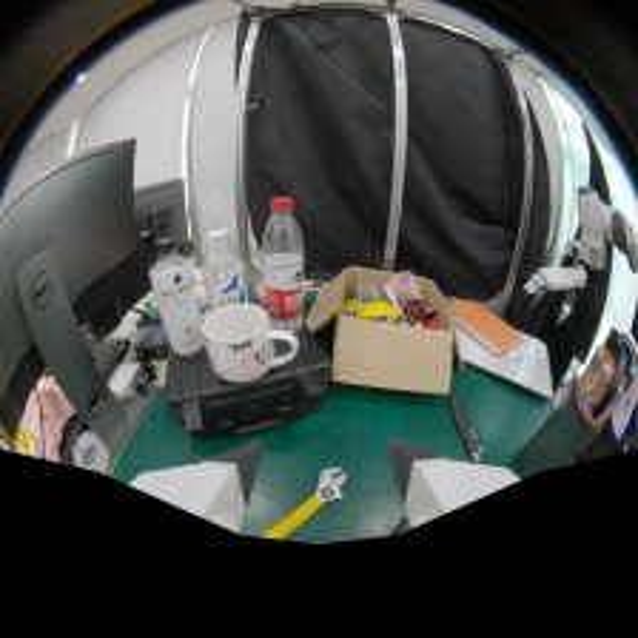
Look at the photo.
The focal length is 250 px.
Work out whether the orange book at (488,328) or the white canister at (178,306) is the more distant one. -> orange book
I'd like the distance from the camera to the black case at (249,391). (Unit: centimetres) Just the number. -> 33.8
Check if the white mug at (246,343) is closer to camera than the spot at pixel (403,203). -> yes
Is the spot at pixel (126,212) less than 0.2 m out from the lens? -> no
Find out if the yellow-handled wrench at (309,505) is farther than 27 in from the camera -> no
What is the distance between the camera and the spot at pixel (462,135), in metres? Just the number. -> 0.510
